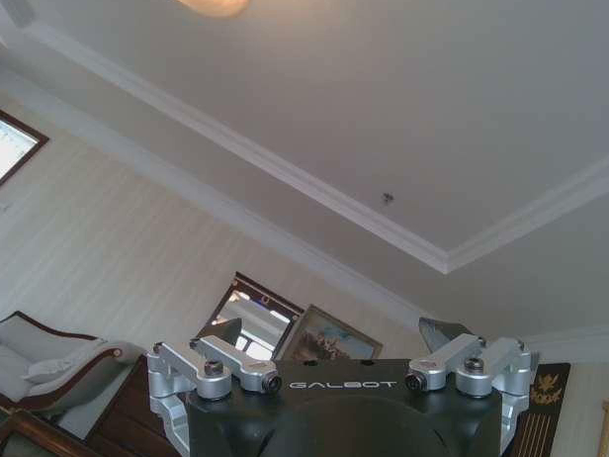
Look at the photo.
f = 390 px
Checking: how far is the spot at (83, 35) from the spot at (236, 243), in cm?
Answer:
211 centimeters.
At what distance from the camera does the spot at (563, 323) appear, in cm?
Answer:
281 centimeters.
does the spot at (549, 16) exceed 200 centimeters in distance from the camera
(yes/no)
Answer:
No.
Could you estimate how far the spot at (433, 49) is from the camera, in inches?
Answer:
67 inches.
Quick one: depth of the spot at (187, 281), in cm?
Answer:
368 centimeters.
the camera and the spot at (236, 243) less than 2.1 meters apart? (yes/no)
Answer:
No.
